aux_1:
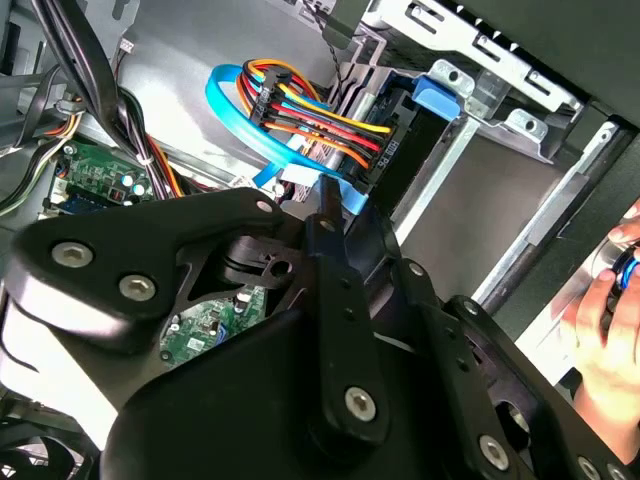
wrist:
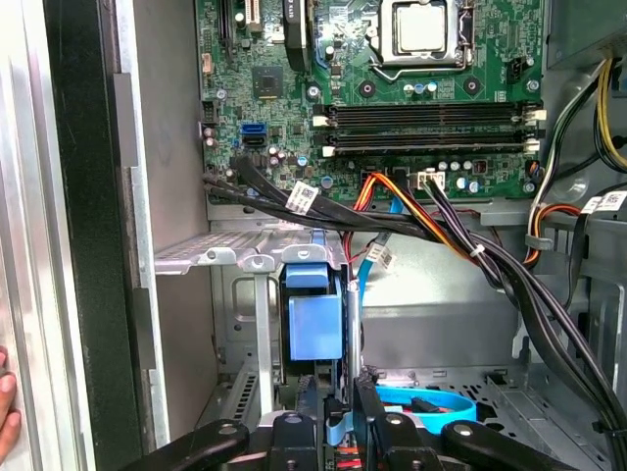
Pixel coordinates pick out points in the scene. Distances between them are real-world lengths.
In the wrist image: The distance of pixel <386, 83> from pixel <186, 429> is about 26.0 centimeters.
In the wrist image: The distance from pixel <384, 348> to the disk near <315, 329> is 18.3 centimeters.
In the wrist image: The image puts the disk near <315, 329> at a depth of 15.6 centimeters.
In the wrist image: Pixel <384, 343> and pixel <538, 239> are 14.0 centimeters apart.
